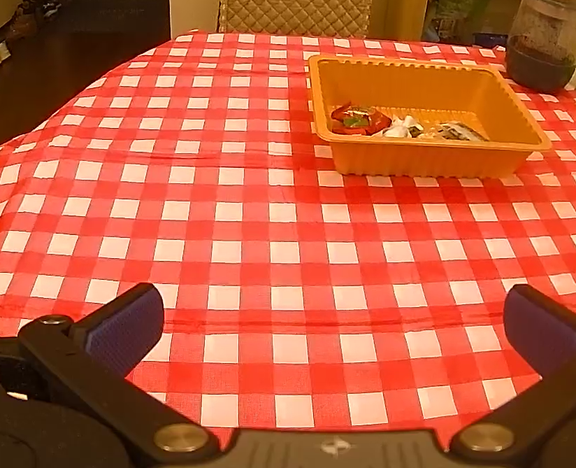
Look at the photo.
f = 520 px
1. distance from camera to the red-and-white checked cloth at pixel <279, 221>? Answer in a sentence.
By my estimate, the red-and-white checked cloth at pixel <279, 221> is 53.3 centimeters from the camera.
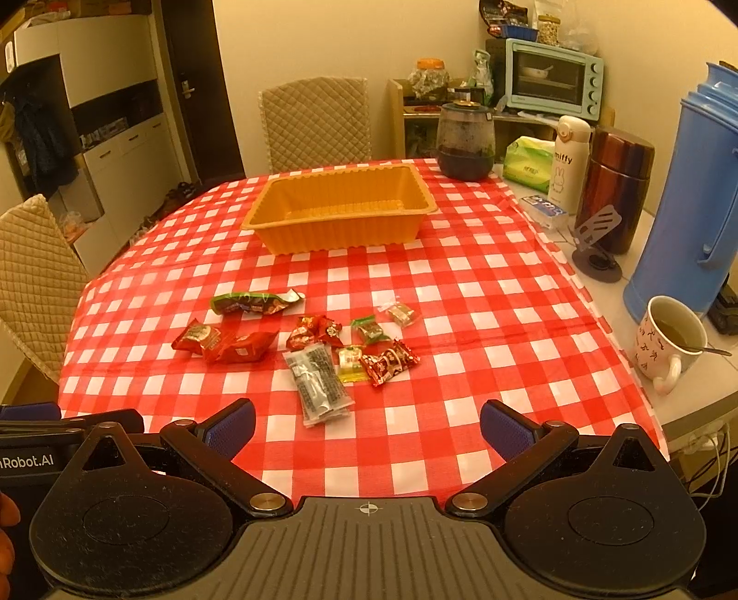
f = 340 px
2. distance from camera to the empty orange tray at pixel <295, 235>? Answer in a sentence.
By my estimate, the empty orange tray at pixel <295, 235> is 47.5 centimeters from the camera.
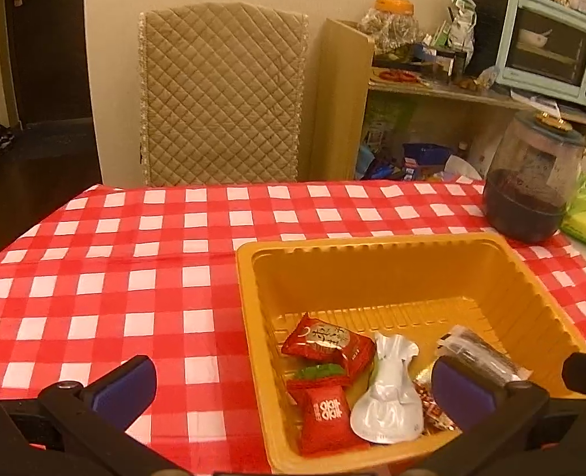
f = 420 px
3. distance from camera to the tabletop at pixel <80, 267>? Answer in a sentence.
By my estimate, the tabletop at pixel <80, 267> is 41.3 centimeters from the camera.
